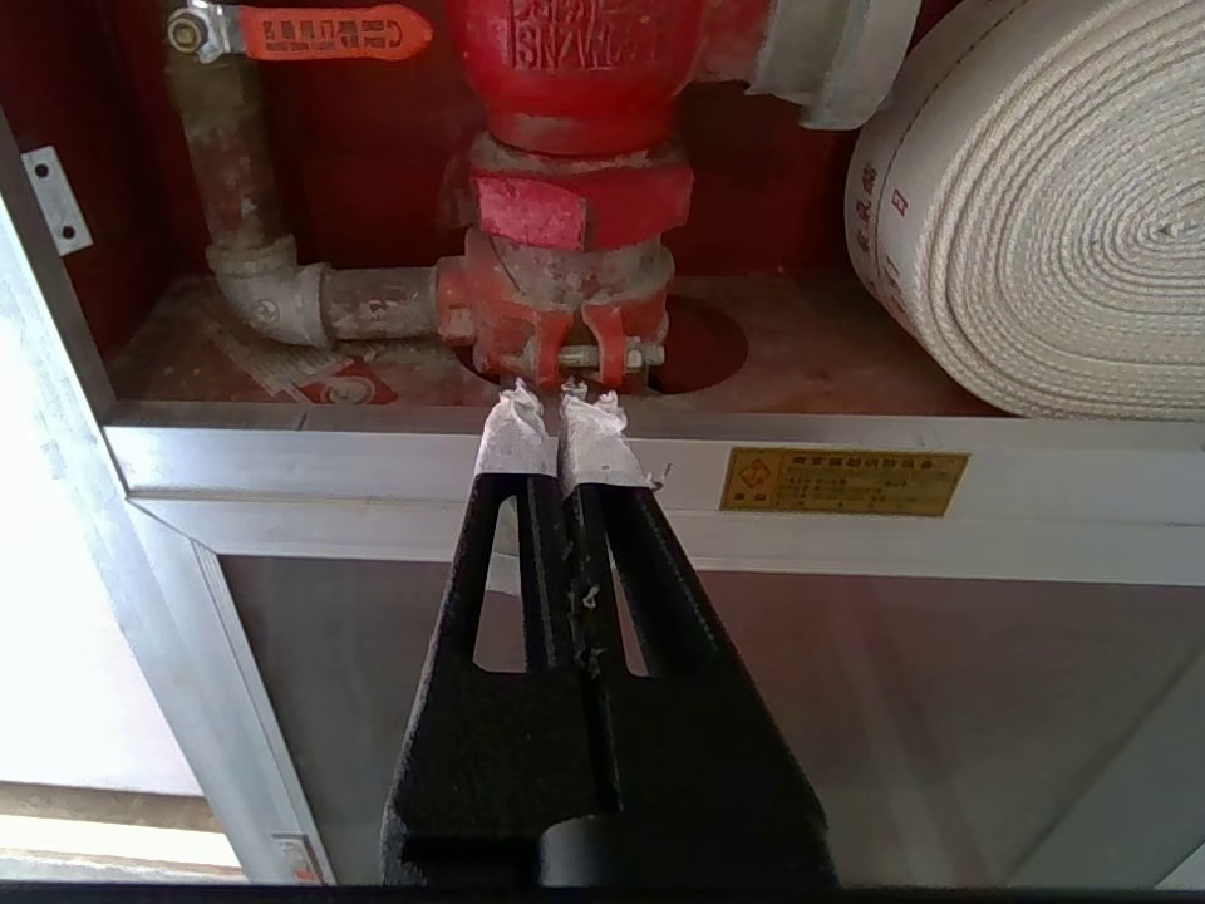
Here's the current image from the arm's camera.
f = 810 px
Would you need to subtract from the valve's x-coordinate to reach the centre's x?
no
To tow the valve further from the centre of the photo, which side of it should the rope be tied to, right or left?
left
